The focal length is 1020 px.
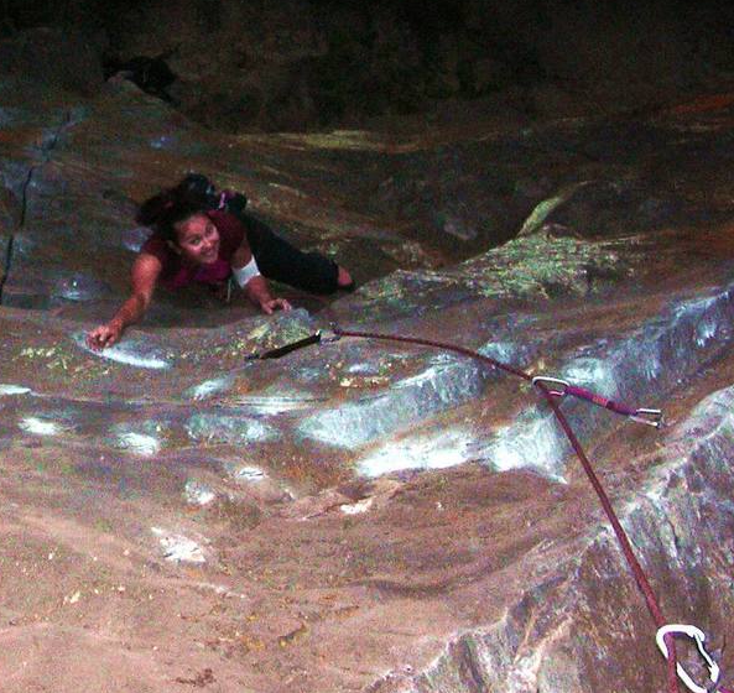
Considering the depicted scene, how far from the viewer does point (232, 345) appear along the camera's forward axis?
3413 mm

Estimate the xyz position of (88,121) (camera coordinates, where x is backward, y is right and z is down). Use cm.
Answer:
(-622, -169, -136)

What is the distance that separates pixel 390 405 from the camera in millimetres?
2828

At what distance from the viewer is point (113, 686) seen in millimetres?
1691

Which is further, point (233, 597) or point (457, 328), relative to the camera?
point (457, 328)

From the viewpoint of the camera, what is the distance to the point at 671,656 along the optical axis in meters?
1.92

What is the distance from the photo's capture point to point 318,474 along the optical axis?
261 cm

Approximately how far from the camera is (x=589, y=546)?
207cm

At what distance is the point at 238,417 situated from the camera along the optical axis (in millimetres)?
2777

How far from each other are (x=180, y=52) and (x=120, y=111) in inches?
55.5

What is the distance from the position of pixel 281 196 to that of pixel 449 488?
3.64 metres

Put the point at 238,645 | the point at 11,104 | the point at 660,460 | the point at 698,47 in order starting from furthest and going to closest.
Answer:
the point at 698,47 → the point at 11,104 → the point at 660,460 → the point at 238,645

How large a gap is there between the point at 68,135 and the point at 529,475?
4337mm

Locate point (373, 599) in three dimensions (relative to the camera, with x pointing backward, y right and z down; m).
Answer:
(-2.02, 0.01, 0.50)

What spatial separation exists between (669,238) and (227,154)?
2.94 metres

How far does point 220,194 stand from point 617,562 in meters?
2.62

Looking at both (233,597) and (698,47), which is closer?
(233,597)

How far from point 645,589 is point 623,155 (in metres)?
4.33

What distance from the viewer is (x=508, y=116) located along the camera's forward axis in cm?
772

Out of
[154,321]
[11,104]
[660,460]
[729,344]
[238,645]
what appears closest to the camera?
[238,645]

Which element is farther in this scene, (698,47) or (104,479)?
(698,47)

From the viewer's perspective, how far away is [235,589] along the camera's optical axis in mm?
2040

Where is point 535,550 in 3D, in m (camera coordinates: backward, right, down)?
(-2.11, 0.35, 0.42)
